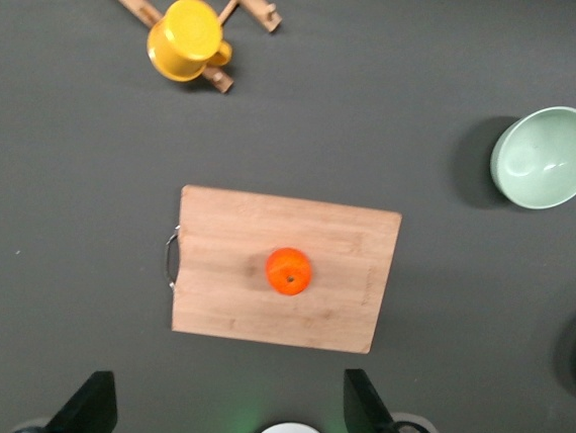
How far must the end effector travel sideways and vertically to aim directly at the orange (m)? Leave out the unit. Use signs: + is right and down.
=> (0.054, -0.005)
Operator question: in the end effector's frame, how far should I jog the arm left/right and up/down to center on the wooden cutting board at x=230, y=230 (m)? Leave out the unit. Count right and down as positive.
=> (-0.028, -0.050)
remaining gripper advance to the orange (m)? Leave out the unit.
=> 0.389
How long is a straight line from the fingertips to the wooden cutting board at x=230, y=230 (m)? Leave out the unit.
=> 0.441
